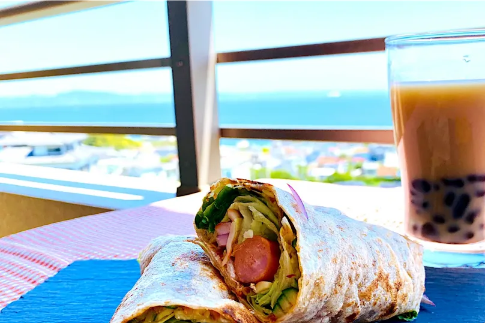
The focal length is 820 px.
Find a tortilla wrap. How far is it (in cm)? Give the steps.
Position in the image: (326, 263)
Edge pixels: (197, 216), (420, 297)
Apparent size = √((420 - 197)² + (297 - 216)²) = 237 px
Actual size ≈ 10.7 cm
Depth = focal length × actual size / apparent size = 820 × 10.7 / 237 = 37.0 cm
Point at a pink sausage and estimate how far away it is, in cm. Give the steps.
Position in the image: (256, 259)
Edge pixels: (236, 276), (277, 242)
Apparent size = √((277 - 236)² + (276 - 242)²) = 53 px
Actual size ≈ 2.3 cm
Depth = focal length × actual size / apparent size = 820 × 2.3 / 53 = 35.6 cm
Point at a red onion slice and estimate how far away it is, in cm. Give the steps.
Position in the image: (298, 201)
Edge pixels: (289, 184), (307, 219)
Apparent size = √((307 - 289)² + (219 - 184)²) = 39 px
Actual size ≈ 1.8 cm
Depth = focal length × actual size / apparent size = 820 × 1.8 / 39 = 37.8 cm
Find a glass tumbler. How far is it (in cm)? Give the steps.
Position in the image: (457, 133)
Edge pixels: (448, 265), (466, 31)
Apparent size = √((466 - 448)² + (265 - 31)²) = 235 px
Actual size ≈ 12.9 cm
Depth = focal length × actual size / apparent size = 820 × 12.9 / 235 = 45.0 cm
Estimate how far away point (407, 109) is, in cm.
46.0
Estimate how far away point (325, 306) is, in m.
0.36
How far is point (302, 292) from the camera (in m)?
0.34
